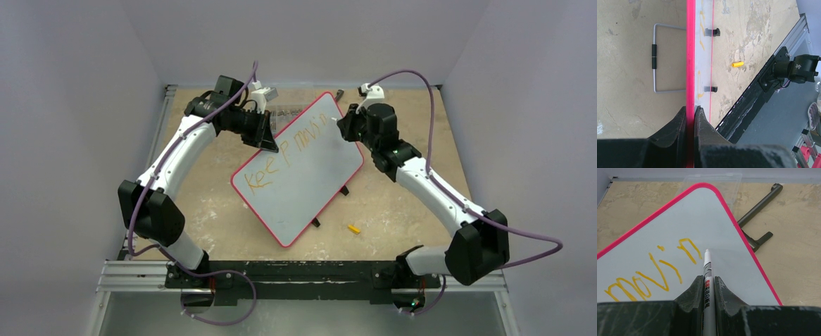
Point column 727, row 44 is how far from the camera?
44.6 cm.
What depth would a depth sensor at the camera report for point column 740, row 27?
46.8 cm.
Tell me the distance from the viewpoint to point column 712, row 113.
44.9 cm.
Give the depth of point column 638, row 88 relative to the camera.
31.6 cm.
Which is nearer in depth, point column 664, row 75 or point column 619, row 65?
Point column 619, row 65.
